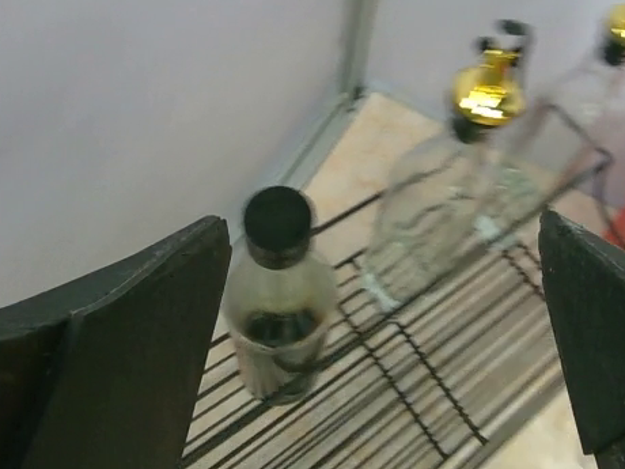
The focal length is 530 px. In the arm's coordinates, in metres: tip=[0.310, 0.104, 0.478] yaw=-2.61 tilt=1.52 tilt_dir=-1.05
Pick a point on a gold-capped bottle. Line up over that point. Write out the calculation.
Gold-capped bottle: pixel (439, 181)
Going straight down, the gripper lands at: (302, 459)
Error right in the picture: about 0.053 m
Error up in the picture: about 0.100 m
Picture right, in the arm's axes = (cos(yaw), sin(yaw)) = (cos(-2.61), sin(-2.61)) = (-0.862, -0.507)
Picture up, in the arm's axes = (-sin(yaw), cos(yaw)) = (0.507, -0.862)
Move = error right * picture right + error up * picture up = 0.053 * (-0.862, -0.507) + 0.100 * (0.507, -0.862) = (0.005, -0.113) m
Target = tip + move = (0.310, 0.104) + (0.005, -0.113) = (0.315, -0.009) m
Distance to move = sqrt(0.005^2 + (-0.113)^2) = 0.113 m
Lined up already (within 0.02 m)? 0.113 >= 0.02, so no
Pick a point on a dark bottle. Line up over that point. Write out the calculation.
Dark bottle: pixel (281, 290)
Going straight down, the gripper lands at: (302, 459)
Error right in the picture: about -0.030 m
Error up in the picture: about 0.032 m
Picture right, in the arm's axes = (cos(yaw), sin(yaw)) = (cos(-2.61), sin(-2.61)) = (-0.862, -0.507)
Picture up, in the arm's axes = (-sin(yaw), cos(yaw)) = (0.507, -0.862)
Move = error right * picture right + error up * picture up = -0.030 * (-0.862, -0.507) + 0.032 * (0.507, -0.862) = (0.042, -0.012) m
Target = tip + move = (0.310, 0.104) + (0.042, -0.012) = (0.352, 0.092) m
Distance to move = sqrt(0.042^2 + (-0.012)^2) = 0.044 m
Lined up already (within 0.02 m)? 0.044 >= 0.02, so no
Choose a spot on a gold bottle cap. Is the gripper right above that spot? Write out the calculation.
Gold bottle cap: pixel (487, 93)
Going straight down, the gripper lands at: (302, 459)
Error right in the picture: about 0.060 m
Error up in the picture: about 0.108 m
Picture right, in the arm's axes = (cos(yaw), sin(yaw)) = (cos(-2.61), sin(-2.61)) = (-0.862, -0.507)
Picture up, in the arm's axes = (-sin(yaw), cos(yaw)) = (0.507, -0.862)
Move = error right * picture right + error up * picture up = 0.060 * (-0.862, -0.507) + 0.108 * (0.507, -0.862) = (0.003, -0.124) m
Target = tip + move = (0.310, 0.104) + (0.003, -0.124) = (0.313, -0.020) m
Distance to move = sqrt(0.003^2 + (-0.124)^2) = 0.124 m
Lined up (within 0.02 m)? 0.124 >= 0.02, so no
